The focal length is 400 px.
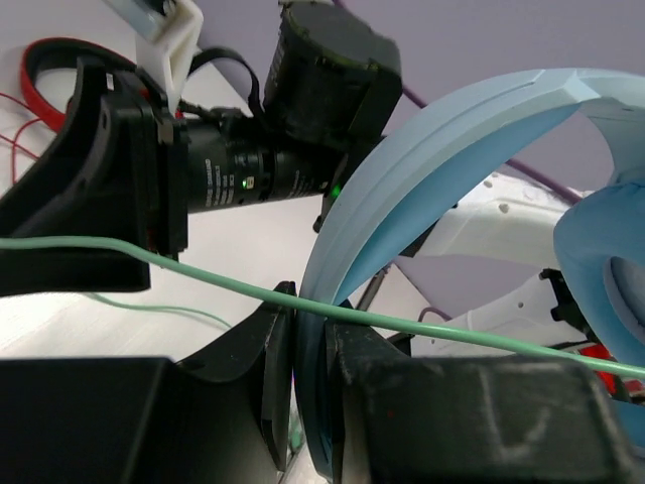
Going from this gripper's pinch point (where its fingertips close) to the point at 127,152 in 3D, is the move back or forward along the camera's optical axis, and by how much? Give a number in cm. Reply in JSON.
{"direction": "forward", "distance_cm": 2.4}

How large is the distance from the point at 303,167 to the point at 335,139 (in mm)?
31

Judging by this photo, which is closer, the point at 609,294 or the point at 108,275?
the point at 609,294

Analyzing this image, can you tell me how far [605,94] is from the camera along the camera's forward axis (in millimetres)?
107

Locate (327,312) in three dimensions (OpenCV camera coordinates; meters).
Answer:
(0.000, 0.017, 0.106)

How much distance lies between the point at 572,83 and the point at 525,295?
339 mm

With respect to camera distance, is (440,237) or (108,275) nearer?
(108,275)

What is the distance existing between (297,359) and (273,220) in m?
0.557

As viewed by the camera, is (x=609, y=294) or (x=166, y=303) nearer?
(x=609, y=294)

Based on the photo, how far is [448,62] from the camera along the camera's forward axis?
1.952 feet

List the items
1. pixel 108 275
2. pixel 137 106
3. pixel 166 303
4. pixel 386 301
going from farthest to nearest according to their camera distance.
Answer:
1. pixel 386 301
2. pixel 166 303
3. pixel 108 275
4. pixel 137 106

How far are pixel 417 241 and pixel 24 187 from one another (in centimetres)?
24.0

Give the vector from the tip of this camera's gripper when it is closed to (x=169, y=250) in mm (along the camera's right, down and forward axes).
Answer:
(-77, -15, 60)

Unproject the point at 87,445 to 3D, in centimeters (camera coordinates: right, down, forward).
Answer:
(-1.8, 1.5, 3.0)

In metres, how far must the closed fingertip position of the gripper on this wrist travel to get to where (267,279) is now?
0.454

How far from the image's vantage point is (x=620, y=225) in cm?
14.4

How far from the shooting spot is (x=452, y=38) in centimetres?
58.0

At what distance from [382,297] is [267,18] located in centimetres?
54.0

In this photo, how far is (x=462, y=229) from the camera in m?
0.279

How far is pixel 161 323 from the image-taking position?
0.460 m

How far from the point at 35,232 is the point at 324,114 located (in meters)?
0.154

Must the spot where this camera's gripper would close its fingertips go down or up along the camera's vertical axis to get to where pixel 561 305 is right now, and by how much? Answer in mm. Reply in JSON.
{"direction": "down", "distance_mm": 37}

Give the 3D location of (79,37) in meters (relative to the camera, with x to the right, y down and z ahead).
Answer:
(-0.356, -0.303, 0.563)

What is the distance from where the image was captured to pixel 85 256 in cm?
20.2

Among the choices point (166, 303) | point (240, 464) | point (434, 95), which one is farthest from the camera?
point (434, 95)

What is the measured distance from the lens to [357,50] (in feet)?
0.636

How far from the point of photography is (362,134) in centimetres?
22.7
